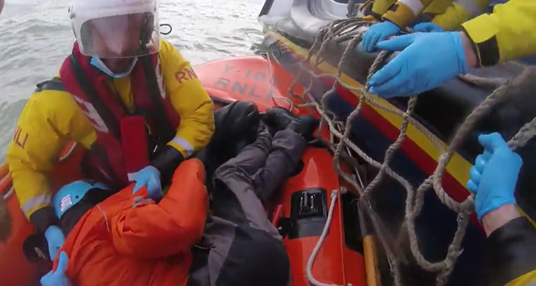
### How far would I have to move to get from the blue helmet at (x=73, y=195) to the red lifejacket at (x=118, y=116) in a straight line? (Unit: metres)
About 0.3 metres.

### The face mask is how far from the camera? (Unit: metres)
About 1.9 metres.

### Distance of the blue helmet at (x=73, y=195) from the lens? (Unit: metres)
About 1.9 metres.

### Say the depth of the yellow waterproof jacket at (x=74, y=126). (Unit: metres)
About 2.0 metres.

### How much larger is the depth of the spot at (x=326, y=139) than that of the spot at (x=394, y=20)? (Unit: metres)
About 0.3 metres.

